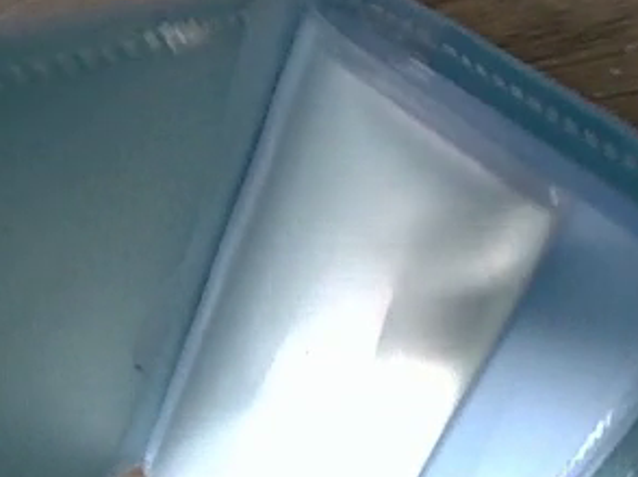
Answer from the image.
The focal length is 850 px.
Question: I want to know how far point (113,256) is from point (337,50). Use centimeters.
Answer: 3.9 centimetres

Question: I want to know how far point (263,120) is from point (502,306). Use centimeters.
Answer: 4.1 centimetres

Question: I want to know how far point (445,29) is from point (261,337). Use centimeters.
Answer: 5.2 centimetres

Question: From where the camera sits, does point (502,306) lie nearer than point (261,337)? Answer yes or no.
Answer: yes

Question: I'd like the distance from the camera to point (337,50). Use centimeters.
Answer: 11.1 centimetres

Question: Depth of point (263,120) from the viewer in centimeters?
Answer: 11.8 centimetres

